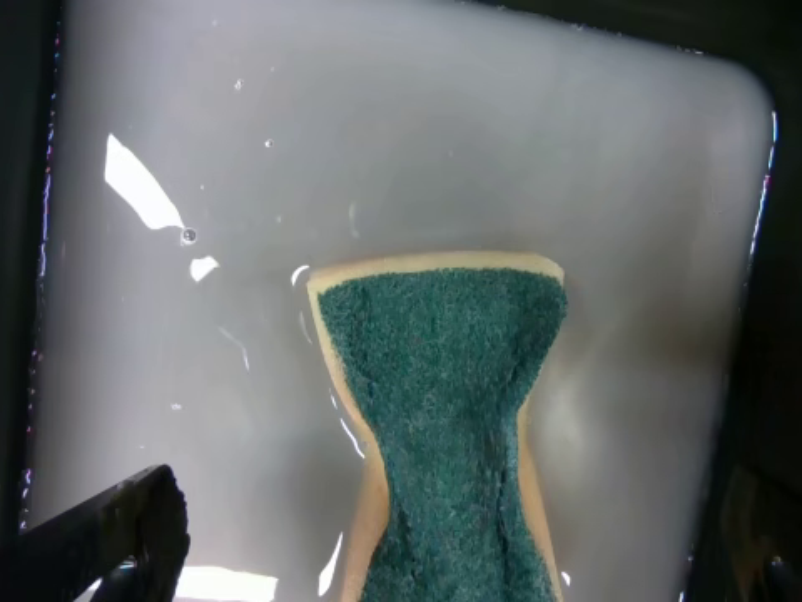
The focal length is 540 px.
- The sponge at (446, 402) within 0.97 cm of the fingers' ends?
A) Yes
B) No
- B
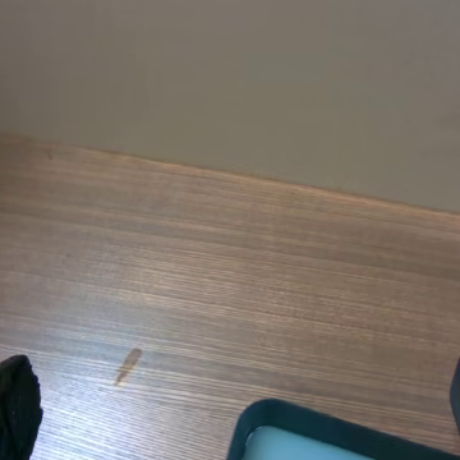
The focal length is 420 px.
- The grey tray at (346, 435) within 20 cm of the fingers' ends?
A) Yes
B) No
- B
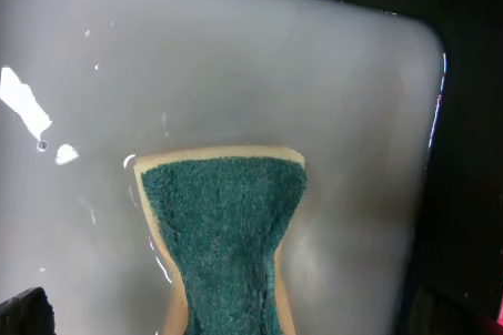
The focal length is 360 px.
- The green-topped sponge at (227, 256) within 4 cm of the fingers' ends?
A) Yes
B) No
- A
